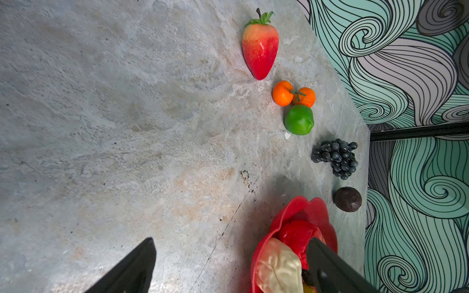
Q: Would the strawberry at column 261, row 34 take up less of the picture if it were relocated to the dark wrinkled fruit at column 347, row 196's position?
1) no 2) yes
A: 2
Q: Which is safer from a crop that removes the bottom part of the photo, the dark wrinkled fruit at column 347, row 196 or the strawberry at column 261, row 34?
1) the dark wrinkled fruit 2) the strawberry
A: 2
